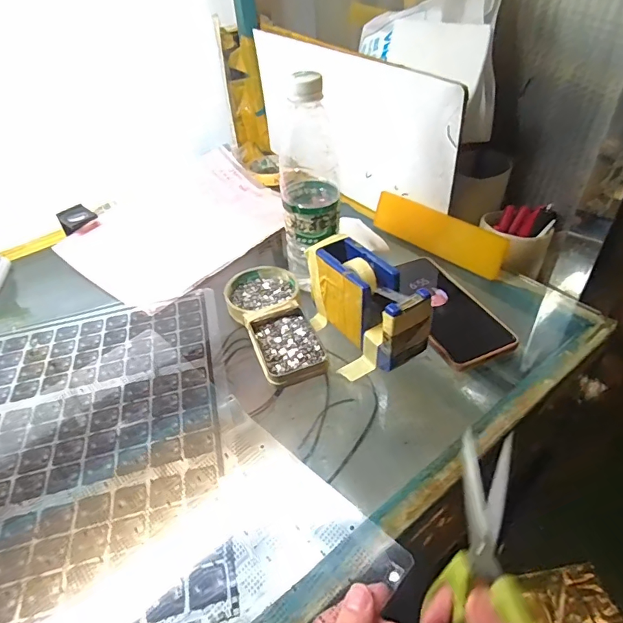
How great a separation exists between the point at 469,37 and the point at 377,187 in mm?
207

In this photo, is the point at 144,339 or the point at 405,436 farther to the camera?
the point at 405,436

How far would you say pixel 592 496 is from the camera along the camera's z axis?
1.144 metres

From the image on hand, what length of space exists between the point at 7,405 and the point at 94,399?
8.7 centimetres

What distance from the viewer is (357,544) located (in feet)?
0.971

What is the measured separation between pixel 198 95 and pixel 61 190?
0.922ft

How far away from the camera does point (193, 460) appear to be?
36.5cm

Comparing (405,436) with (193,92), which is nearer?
(405,436)

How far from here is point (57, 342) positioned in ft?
1.612

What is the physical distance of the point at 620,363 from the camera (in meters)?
1.037

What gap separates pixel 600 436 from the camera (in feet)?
3.703

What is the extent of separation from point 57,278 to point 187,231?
29.2cm

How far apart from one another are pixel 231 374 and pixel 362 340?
296mm

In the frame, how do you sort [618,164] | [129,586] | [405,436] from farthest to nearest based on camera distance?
[405,436], [618,164], [129,586]

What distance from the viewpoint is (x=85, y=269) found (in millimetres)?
589

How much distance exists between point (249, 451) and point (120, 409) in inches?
5.44

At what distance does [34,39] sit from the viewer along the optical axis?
0.659 meters

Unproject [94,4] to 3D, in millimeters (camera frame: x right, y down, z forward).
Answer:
(-328, -464, 665)

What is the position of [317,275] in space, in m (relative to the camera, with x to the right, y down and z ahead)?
(0.006, -0.037, 0.455)

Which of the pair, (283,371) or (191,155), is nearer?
(283,371)

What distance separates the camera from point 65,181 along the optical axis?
0.741 m

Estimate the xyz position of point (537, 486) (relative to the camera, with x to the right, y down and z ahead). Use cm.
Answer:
(61.7, 47.7, 119.9)

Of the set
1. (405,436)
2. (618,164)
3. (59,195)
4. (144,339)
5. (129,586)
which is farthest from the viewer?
(59,195)
